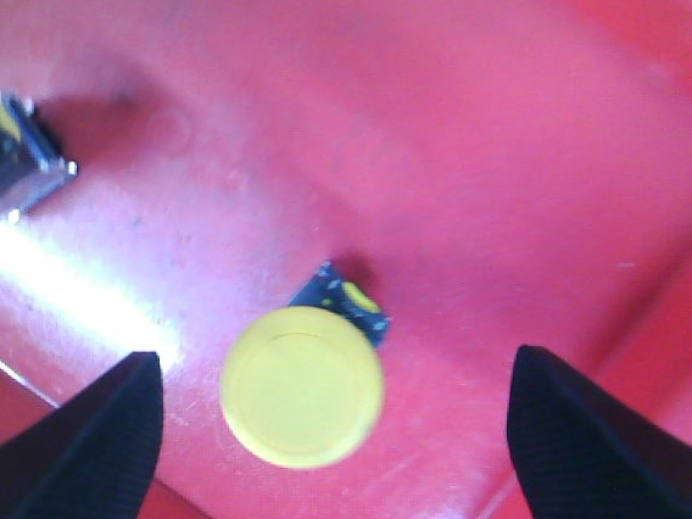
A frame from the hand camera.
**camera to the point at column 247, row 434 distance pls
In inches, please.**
5.7 inches

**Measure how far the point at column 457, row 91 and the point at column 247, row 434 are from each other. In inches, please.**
5.2 inches

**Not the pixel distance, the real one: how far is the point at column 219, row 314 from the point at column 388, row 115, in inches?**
3.6 inches

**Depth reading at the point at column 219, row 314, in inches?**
8.6 inches

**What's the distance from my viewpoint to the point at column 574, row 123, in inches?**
8.1 inches

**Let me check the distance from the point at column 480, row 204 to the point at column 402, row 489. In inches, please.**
4.2 inches

